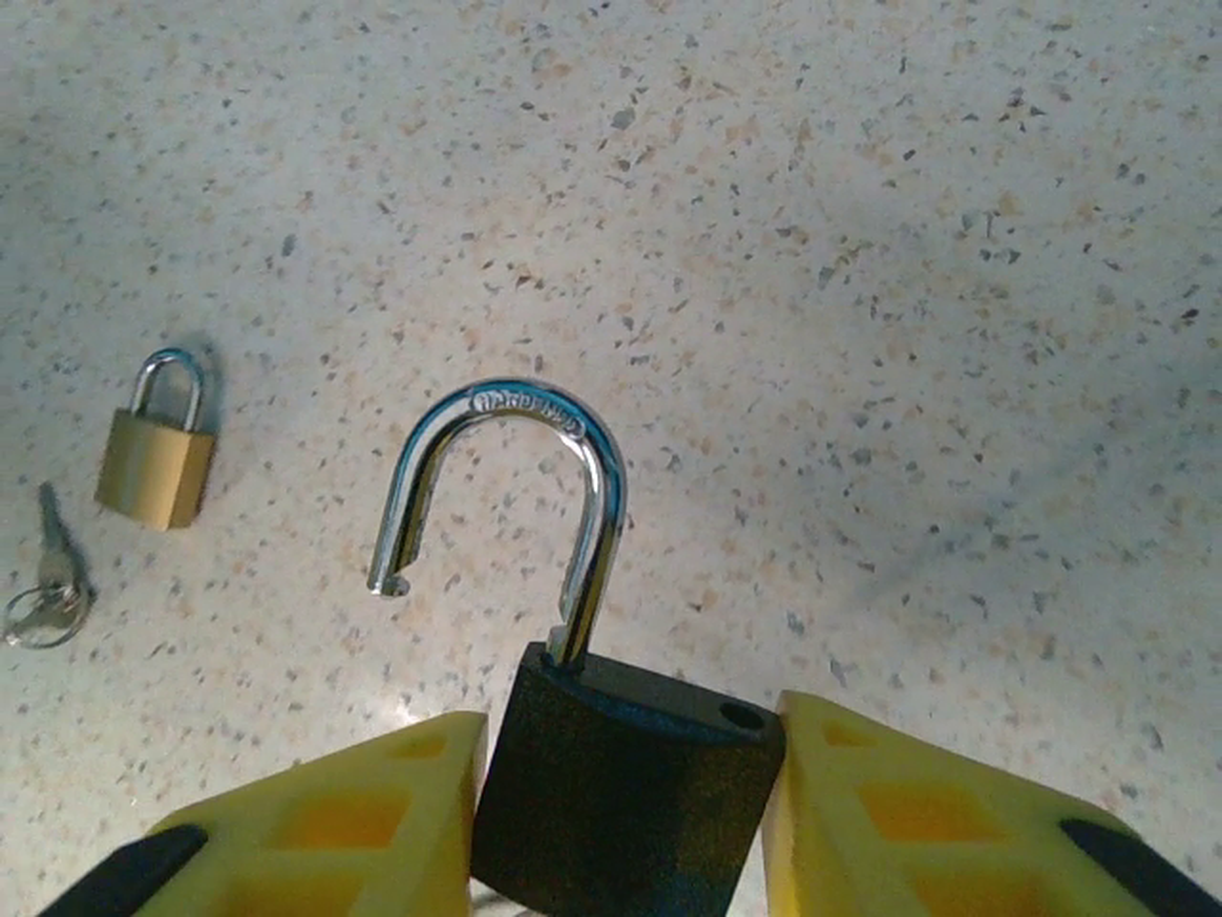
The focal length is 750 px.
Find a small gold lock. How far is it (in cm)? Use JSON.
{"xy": [155, 465], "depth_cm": 17.7}
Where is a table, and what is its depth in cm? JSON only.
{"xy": [917, 287], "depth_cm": 14.2}
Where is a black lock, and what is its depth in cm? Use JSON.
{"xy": [629, 774], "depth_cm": 8.2}
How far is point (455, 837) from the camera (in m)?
0.073
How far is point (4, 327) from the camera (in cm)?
20.3
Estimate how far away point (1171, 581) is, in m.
0.130
